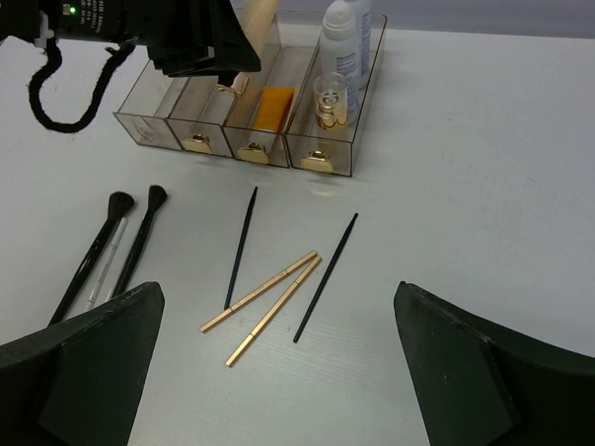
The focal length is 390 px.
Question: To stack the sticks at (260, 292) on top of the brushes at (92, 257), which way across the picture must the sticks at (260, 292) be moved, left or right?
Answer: left

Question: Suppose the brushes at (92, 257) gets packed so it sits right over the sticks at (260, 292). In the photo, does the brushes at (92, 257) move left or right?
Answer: right

